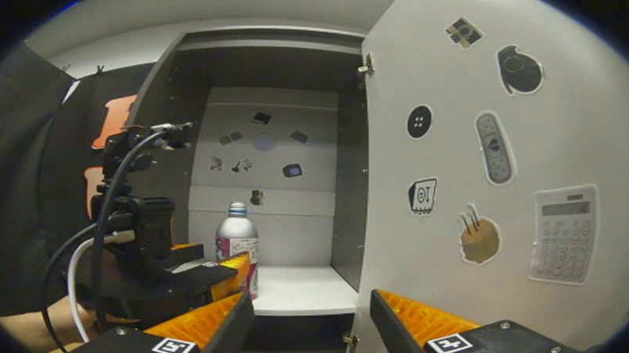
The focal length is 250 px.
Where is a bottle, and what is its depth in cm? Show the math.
Location: (235, 233)
Edge pixels: (216, 250), (257, 250)
Apparent span = 257 - 216 = 41 px
True span ≈ 2.4 cm
Distance = focal length × true span / apparent span = 250 × 2.4 / 41 = 14.6 cm
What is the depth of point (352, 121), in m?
0.206
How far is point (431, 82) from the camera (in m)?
0.083
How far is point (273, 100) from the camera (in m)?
0.247
